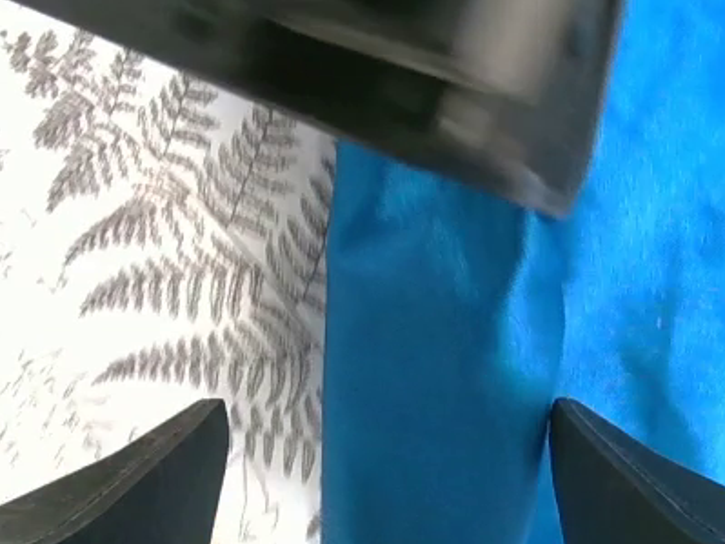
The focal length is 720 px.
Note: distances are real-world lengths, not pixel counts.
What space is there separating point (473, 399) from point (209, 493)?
5.9 cm

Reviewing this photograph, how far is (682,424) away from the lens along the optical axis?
170 mm

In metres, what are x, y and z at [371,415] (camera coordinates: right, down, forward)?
(0.002, 0.033, 0.160)

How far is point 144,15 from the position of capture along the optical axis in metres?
0.063

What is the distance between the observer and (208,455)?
0.434 feet

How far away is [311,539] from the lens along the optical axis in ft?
0.610

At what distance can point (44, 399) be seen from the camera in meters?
0.183

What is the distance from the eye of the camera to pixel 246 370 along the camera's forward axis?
17.8 cm

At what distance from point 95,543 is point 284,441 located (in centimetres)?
9.8

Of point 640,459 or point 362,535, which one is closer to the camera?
point 640,459

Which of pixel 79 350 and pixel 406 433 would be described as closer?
pixel 406 433

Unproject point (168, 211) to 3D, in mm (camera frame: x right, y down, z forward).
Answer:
(-46, -14, 172)

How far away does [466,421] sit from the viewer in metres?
0.156

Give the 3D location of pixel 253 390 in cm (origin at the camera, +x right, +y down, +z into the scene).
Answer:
(-2.7, 3.0, 17.9)

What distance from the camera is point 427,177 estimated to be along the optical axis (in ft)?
0.521

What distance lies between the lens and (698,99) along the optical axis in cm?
15.8

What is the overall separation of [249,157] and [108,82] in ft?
0.118

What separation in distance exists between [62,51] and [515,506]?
14.5cm

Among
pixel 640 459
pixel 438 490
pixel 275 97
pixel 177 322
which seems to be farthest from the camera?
pixel 177 322

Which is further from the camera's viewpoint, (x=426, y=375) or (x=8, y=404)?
(x=8, y=404)

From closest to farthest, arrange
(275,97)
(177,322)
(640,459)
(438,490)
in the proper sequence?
(275,97) < (640,459) < (438,490) < (177,322)

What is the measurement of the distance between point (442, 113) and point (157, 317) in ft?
0.431

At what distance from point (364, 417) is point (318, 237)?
0.143ft
